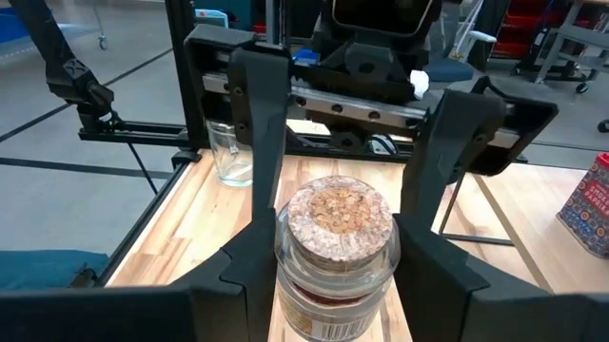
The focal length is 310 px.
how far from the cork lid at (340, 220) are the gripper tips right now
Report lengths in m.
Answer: 0.023m.
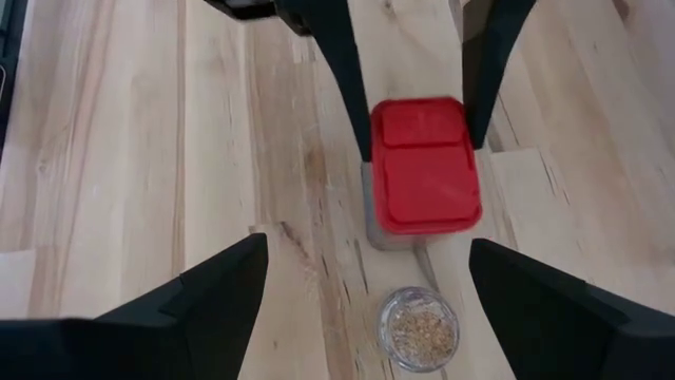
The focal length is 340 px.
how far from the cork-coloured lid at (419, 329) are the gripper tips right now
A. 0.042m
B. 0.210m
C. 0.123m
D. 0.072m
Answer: D
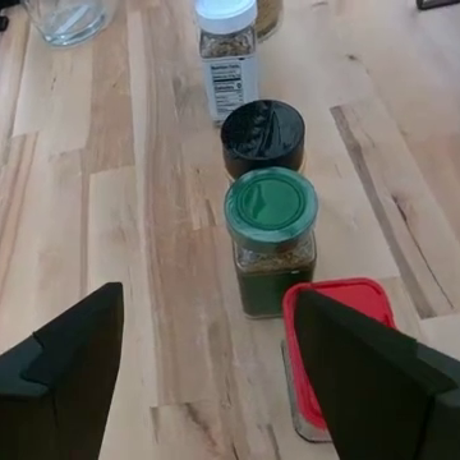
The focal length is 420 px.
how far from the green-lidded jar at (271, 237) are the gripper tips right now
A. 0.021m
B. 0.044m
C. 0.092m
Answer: C
